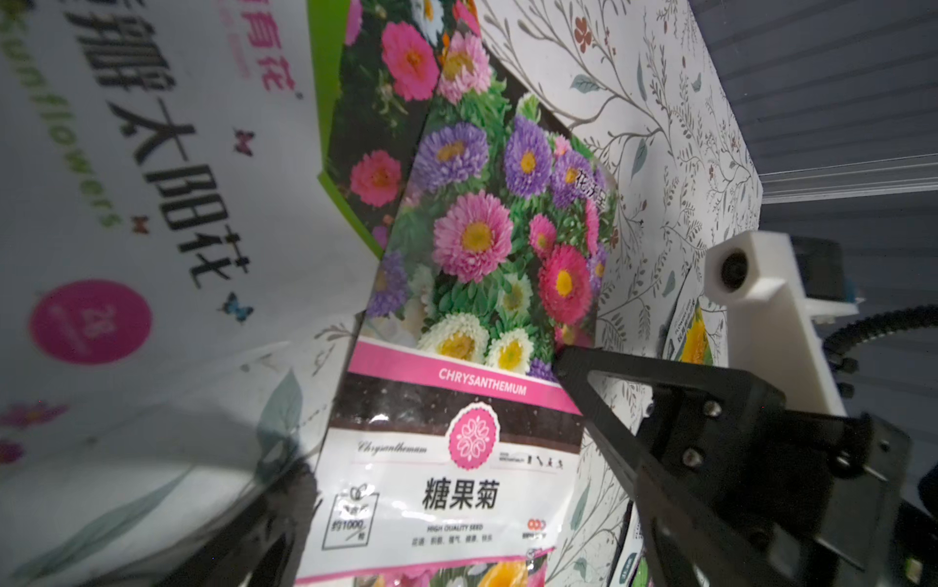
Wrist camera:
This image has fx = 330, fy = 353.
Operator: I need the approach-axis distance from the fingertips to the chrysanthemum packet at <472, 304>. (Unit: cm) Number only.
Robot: 5.4
